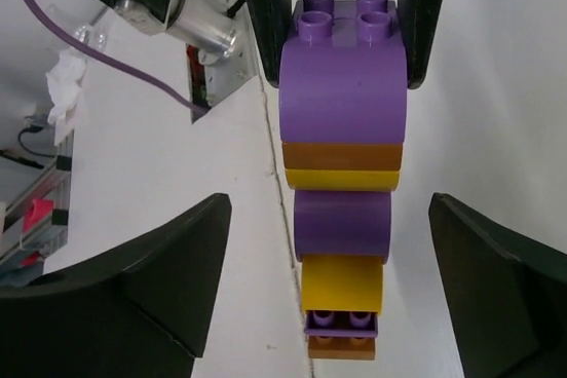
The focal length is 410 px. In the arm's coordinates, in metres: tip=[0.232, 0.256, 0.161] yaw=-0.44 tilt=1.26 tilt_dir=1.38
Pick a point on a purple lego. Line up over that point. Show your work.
Purple lego: at (362, 326)
Spot straight below the gripper: (482, 239)
Gap right in the picture ≈ -0.004 m
Gap up in the picture ≈ -0.044 m
Picture right, in the arm's axes = (cos(yaw), sin(yaw)) = (cos(-0.44), sin(-0.44)) = (0.905, -0.426)
Picture up, in the arm's axes = (-sin(yaw), cos(yaw)) = (0.426, 0.905)
Move = gap right × picture right + gap up × picture up = -0.004 × (0.905, -0.426) + (-0.044) × (0.426, 0.905) = (-0.022, -0.038) m
Target = tip + move = (0.232, 0.256) + (-0.022, -0.038) = (0.210, 0.218) m
Length of the move = √((-0.022)² + (-0.038)²) = 0.044 m
Lined up already (within 0.02 m)? 0.044 ≥ 0.02, so no
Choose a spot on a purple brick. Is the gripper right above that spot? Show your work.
Purple brick: at (336, 223)
Spot straight below the gripper: (482, 239)
Gap right in the picture ≈ 0.015 m, after correcting for the viewing angle (in raw pixels, the point is left of the landing spot)
Gap up in the picture ≈ -0.009 m, after correcting for the viewing angle (in raw pixels, the point is above the landing spot)
Picture right, in the arm's axes = (cos(yaw), sin(yaw)) = (cos(-0.44), sin(-0.44)) = (0.905, -0.426)
Picture up, in the arm's axes = (-sin(yaw), cos(yaw)) = (0.426, 0.905)
Move = gap right × picture right + gap up × picture up = 0.015 × (0.905, -0.426) + (-0.009) × (0.426, 0.905) = (0.010, -0.015) m
Target = tip + move = (0.232, 0.256) + (0.010, -0.015) = (0.242, 0.241) m
Length of the move = √(0.010² + (-0.015)²) = 0.018 m
Lined up (within 0.02 m)? 0.018 < 0.02, so yes
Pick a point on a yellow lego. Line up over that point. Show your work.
Yellow lego: at (339, 282)
Spot straight below the gripper: (482, 239)
Gap right in the picture ≈ 0.001 m
Gap up in the picture ≈ -0.027 m
Picture right, in the arm's axes = (cos(yaw), sin(yaw)) = (cos(-0.44), sin(-0.44)) = (0.905, -0.426)
Picture up, in the arm's axes = (-sin(yaw), cos(yaw)) = (0.426, 0.905)
Move = gap right × picture right + gap up × picture up = 0.001 × (0.905, -0.426) + (-0.027) × (0.426, 0.905) = (-0.011, -0.025) m
Target = tip + move = (0.232, 0.256) + (-0.011, -0.025) = (0.221, 0.231) m
Length of the move = √((-0.011)² + (-0.025)²) = 0.027 m
Lined up already (within 0.02 m)? 0.027 ≥ 0.02, so no
